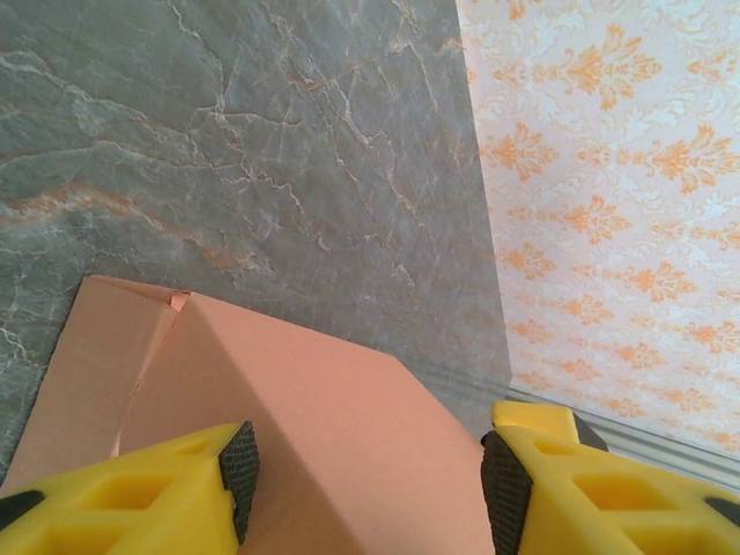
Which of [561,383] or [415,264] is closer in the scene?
[415,264]

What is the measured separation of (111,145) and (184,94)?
3.2cm

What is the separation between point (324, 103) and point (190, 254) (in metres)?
0.098

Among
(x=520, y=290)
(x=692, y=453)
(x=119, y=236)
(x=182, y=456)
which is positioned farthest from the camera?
(x=692, y=453)

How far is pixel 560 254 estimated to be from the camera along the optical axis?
0.464 m

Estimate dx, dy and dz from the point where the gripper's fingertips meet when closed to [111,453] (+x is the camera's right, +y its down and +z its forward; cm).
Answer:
(-6.7, 1.1, 2.4)

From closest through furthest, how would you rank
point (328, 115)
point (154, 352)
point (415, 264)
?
point (154, 352)
point (328, 115)
point (415, 264)

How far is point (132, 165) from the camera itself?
14.3 centimetres

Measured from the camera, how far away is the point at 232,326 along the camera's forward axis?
5.04 inches

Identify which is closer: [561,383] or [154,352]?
[154,352]

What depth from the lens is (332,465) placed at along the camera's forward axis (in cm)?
10.0

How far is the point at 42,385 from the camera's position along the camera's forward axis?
0.132m

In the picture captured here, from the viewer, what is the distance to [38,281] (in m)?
0.127

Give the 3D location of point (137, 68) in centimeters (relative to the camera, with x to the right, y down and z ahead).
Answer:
(-7.0, -6.4, 13.8)

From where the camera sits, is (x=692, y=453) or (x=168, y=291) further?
(x=692, y=453)

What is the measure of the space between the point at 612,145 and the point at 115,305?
35.6 cm

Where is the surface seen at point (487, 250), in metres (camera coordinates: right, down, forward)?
(0.129, -0.030, 0.477)

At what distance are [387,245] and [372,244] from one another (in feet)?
0.062

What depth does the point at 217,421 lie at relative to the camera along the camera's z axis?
0.348 feet

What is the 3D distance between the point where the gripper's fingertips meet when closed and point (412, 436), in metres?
0.072

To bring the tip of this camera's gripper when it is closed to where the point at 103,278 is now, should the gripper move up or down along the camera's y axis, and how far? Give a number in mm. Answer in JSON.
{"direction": "up", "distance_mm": 35}

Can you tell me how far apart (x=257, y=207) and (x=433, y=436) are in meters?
0.117

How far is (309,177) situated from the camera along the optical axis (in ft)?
0.707

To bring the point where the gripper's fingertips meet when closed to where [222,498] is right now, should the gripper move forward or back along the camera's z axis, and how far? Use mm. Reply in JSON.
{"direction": "back", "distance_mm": 18}

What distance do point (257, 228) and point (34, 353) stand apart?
9.1 centimetres

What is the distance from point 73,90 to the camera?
0.124 metres

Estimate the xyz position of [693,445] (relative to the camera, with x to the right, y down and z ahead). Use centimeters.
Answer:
(45.8, 23.3, 62.7)
